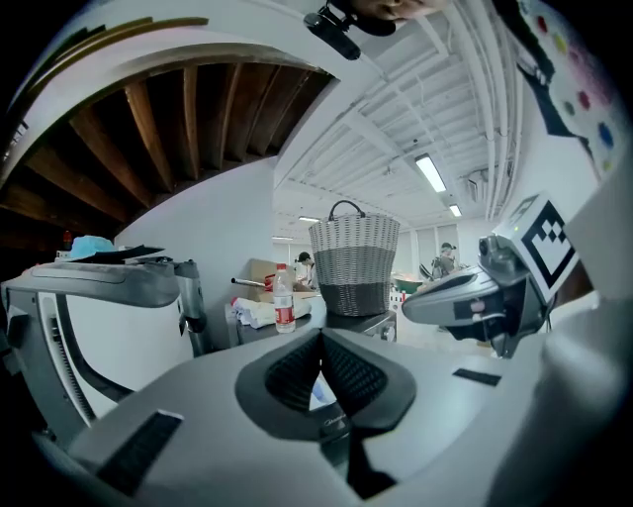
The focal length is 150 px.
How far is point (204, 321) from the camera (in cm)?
95.3
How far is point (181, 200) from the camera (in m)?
1.150
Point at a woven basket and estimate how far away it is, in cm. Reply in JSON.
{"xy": [352, 247], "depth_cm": 56.8}
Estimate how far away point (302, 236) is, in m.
5.004
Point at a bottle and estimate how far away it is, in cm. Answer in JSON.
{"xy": [282, 285], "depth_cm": 45.7}
